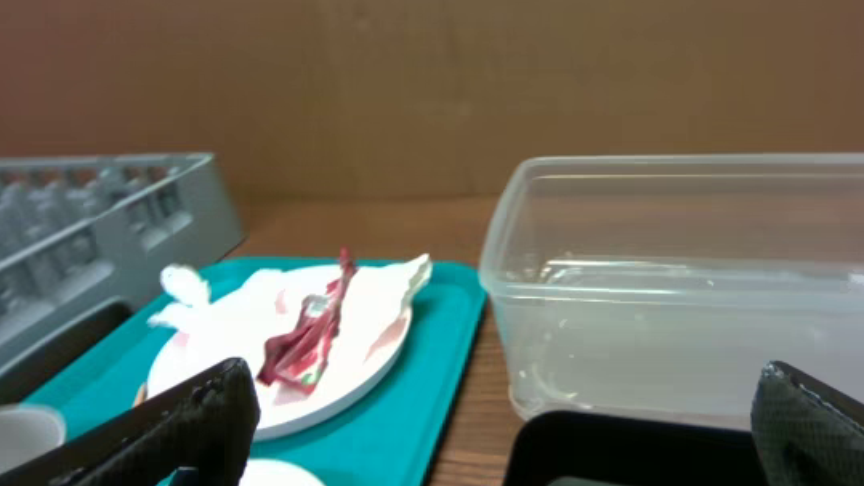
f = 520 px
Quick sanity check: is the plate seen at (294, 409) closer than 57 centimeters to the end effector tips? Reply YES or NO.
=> YES.
